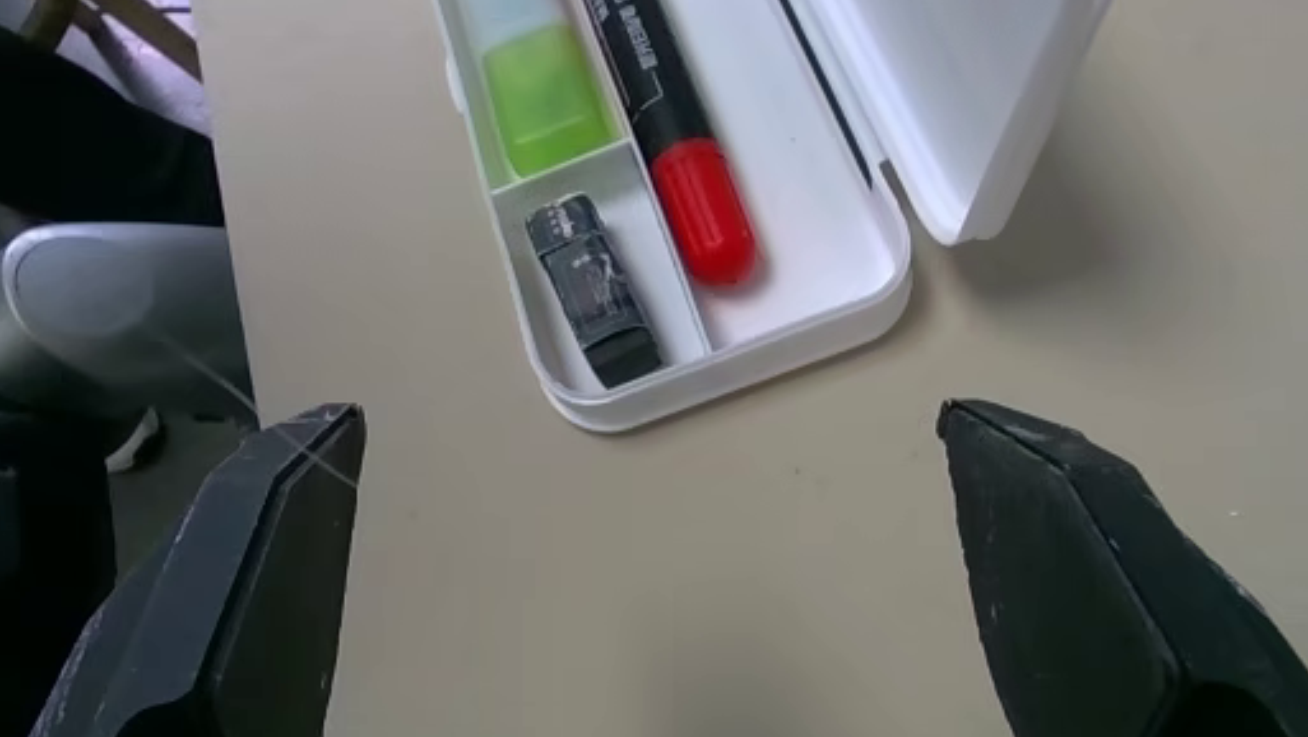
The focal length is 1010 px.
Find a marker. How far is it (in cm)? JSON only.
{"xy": [679, 146], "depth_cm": 23.2}
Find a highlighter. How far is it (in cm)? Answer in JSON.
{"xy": [549, 108], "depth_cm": 24.8}
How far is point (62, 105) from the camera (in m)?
1.034
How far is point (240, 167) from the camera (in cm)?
28.9
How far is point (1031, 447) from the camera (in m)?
0.102
